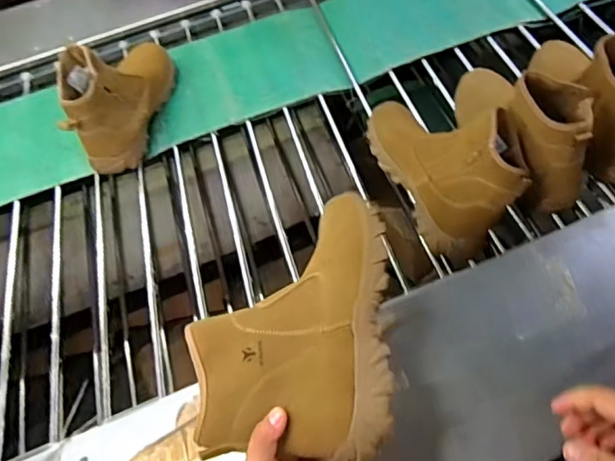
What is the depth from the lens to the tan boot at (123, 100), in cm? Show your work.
Edge pixels: (132, 47), (132, 171)
Physical size parallel to the image plane ≈ 22.0 cm
Apparent size = 171 - 47 = 124 px
Focal length ≈ 520 px
Depth = focal length * physical size / apparent size = 520 * 22.0 / 124 = 92.3 cm
